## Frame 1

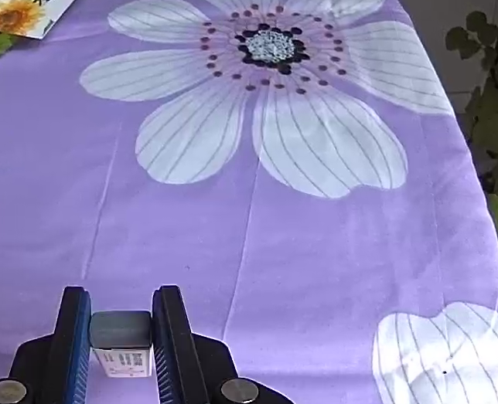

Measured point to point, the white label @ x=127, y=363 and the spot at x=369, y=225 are 5.6 inches apart.
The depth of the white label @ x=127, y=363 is 5.0 inches.
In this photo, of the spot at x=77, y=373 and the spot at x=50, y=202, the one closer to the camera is the spot at x=77, y=373.
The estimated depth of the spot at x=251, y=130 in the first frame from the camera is 10.7 inches.
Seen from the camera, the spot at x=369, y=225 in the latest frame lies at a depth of 9.1 inches.
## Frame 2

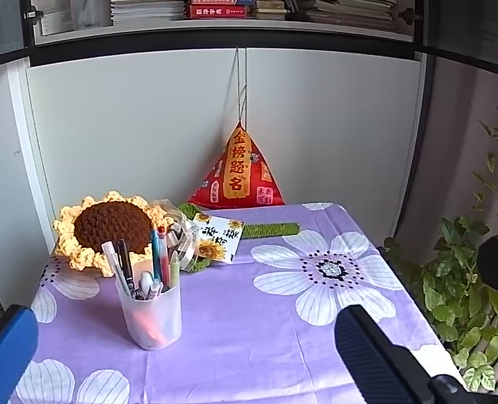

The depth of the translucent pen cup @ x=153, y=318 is 15.1 inches.
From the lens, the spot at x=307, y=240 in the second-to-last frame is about 9.0 inches away.
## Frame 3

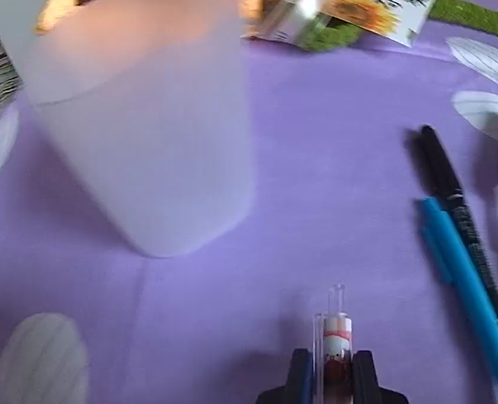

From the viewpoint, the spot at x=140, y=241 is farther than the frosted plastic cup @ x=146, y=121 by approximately 2.1 inches.
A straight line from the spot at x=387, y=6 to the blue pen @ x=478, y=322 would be 8.6 inches long.
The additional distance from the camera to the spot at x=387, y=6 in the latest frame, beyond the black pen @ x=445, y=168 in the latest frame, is 2.4 inches.
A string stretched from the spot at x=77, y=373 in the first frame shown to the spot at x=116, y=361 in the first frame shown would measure 1.7 inches.
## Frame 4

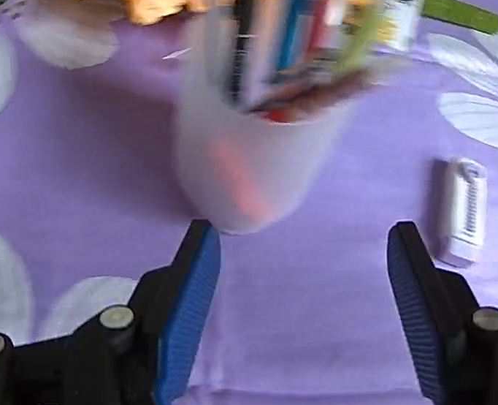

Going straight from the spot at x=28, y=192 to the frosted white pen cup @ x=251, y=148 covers 5.1 inches.
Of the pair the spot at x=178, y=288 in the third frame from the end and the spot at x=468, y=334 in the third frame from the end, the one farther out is the spot at x=468, y=334 in the third frame from the end.
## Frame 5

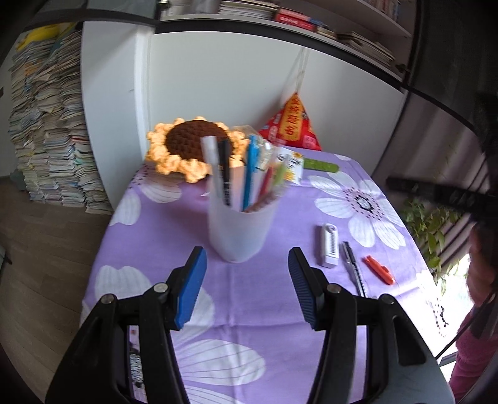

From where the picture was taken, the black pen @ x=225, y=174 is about 7.7 inches away.
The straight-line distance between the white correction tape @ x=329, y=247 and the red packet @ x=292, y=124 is 15.9 inches.
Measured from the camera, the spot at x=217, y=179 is 7.6 inches away.
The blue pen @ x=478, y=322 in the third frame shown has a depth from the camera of 4.6 inches.
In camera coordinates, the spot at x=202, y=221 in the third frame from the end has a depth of 5.8 inches.
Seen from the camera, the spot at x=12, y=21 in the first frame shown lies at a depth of 12.8 inches.
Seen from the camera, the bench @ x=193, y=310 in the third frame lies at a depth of 5.6 inches.
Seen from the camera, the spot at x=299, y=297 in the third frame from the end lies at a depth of 5.6 inches.
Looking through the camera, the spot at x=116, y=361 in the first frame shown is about 4.9 inches away.
